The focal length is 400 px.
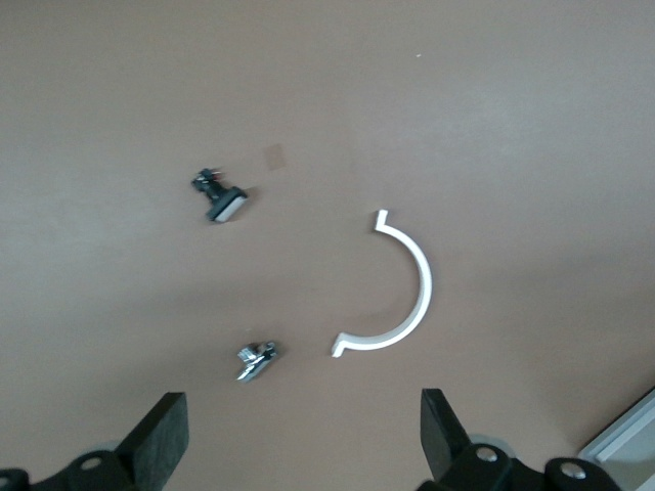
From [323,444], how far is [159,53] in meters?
0.55

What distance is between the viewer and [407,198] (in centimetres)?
50.0

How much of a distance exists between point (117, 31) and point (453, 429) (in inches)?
22.26

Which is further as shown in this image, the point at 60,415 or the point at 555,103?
the point at 60,415

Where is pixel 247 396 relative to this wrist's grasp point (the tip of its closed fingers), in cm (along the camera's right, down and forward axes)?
(-10.1, 13.3, 36.3)

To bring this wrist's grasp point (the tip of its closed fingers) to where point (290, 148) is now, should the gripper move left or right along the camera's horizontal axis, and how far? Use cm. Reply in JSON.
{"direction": "left", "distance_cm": 4.0}

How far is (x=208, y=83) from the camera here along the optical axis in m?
0.48

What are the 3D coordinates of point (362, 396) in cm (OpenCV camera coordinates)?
(4.3, 19.5, 52.8)

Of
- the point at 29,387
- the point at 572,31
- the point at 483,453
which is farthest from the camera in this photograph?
the point at 29,387

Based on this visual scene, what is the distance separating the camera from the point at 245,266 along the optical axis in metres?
0.51

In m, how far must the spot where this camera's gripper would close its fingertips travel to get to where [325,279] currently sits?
0.35

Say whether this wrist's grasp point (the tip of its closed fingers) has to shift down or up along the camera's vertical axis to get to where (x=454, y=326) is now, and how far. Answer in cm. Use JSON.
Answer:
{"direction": "down", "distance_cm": 3.8}

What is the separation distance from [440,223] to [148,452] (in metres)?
0.44

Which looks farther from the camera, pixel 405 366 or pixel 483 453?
pixel 405 366

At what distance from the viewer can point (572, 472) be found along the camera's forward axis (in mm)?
93

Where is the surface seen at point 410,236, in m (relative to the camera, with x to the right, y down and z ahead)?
(0.102, -0.017, 0.505)

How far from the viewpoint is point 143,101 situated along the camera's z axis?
1.597ft

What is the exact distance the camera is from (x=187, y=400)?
528 mm

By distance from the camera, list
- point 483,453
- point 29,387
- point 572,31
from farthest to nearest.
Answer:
point 29,387
point 572,31
point 483,453

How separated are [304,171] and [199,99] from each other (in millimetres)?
156

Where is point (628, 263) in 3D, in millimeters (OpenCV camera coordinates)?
(386, 17, 509)

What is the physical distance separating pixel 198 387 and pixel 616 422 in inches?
22.12

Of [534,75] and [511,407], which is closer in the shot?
[534,75]

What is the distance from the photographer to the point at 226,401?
1.733ft

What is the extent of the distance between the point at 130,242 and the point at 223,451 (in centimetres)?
30.6

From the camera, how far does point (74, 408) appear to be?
1.735 feet

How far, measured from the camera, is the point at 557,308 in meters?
0.52
